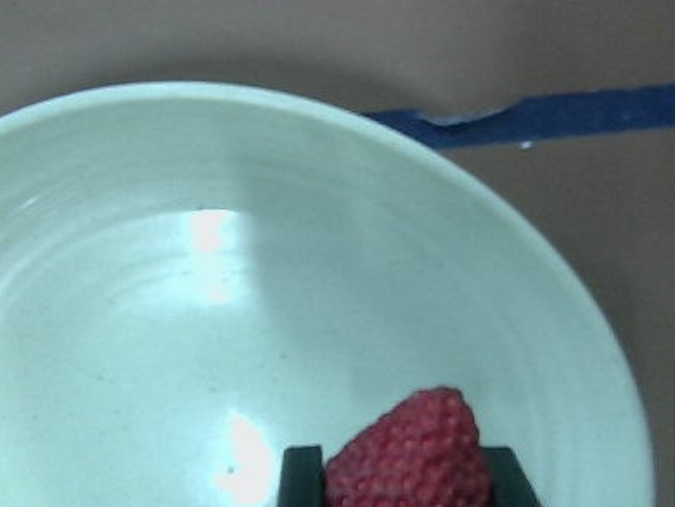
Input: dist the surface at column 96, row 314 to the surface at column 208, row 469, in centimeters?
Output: 4.8 centimeters
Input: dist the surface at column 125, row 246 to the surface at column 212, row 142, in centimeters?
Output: 3.5 centimeters
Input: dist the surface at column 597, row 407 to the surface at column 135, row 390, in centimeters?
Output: 10.9 centimeters
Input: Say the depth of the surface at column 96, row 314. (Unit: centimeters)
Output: 19.2 centimeters
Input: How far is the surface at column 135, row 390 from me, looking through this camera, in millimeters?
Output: 197 millimeters
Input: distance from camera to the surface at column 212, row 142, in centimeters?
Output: 17.1 centimeters
